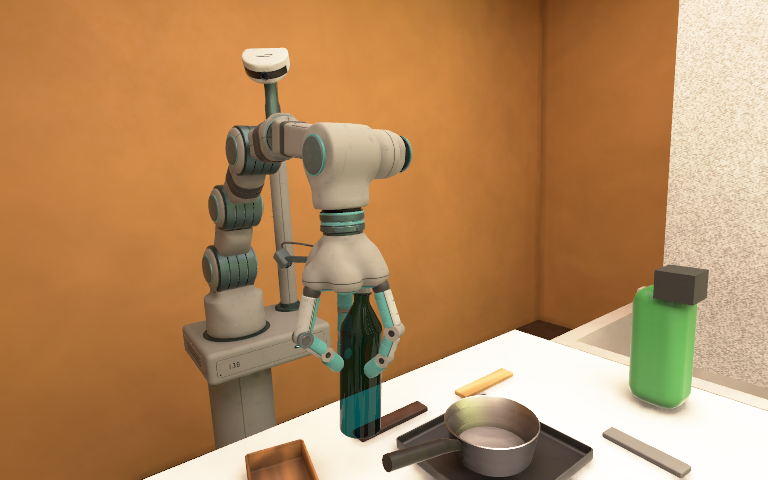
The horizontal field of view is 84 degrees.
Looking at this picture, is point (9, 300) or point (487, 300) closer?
point (9, 300)

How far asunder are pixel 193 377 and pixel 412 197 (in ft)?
5.108

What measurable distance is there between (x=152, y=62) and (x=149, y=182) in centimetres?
49.5

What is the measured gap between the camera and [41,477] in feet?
5.552

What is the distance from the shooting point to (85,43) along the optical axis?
1633 mm

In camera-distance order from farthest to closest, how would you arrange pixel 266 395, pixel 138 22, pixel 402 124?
1. pixel 402 124
2. pixel 138 22
3. pixel 266 395

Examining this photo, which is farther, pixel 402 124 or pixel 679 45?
pixel 402 124

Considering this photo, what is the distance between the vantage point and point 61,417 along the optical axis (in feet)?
5.613

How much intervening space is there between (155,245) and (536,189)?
9.021 ft

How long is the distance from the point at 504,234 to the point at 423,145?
40.69 inches

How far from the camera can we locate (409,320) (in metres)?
2.762

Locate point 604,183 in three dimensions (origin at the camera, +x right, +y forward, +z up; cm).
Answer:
(156.7, 303.3, 40.1)

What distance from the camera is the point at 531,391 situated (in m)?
0.861

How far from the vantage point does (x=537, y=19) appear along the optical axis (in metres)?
3.210

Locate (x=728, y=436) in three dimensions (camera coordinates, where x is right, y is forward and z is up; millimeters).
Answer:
(562, 696, -320)

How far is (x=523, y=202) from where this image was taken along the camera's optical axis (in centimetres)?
334.1

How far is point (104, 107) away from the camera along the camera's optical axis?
5.540ft

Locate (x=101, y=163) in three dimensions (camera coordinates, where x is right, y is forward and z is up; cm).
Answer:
(-112.7, 170.2, 30.5)

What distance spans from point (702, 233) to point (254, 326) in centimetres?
157.4

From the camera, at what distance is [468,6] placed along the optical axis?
2.782 meters

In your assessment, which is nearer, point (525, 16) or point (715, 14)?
point (715, 14)

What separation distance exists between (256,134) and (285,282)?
0.581m

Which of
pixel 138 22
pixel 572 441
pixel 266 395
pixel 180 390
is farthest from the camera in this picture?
pixel 180 390
